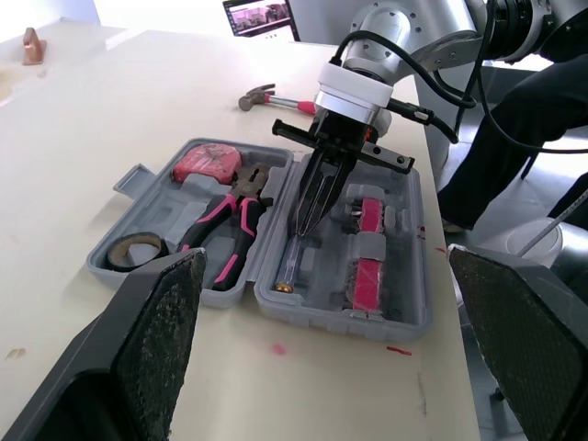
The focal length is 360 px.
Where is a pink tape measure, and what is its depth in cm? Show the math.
Position in the image: (207, 164)
Edge pixels: (177, 162), (241, 164)
Apparent span = sqrt((241 - 177)^2 + (164 - 162)^2) = 64 px
Real span ≈ 6.2 cm
Distance from the camera = focal length * real span / apparent span = 360 * 6.2 / 64 = 34.9 cm
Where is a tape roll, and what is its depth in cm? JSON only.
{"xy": [130, 251], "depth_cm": 26.8}
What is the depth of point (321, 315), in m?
0.226
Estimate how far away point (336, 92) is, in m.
0.224
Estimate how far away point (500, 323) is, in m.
0.077
